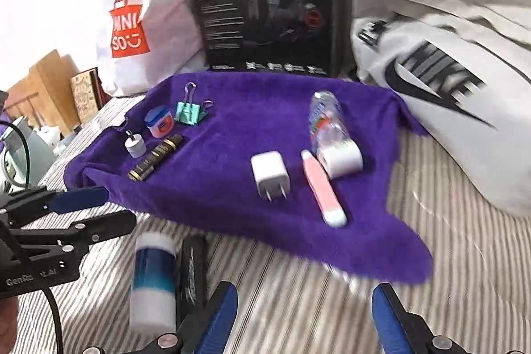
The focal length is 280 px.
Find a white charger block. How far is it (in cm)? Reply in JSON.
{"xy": [271, 174], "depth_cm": 22.3}
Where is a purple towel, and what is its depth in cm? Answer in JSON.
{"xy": [271, 115], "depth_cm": 31.3}
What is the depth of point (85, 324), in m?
0.177
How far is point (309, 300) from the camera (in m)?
0.192
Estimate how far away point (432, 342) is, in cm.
7.3
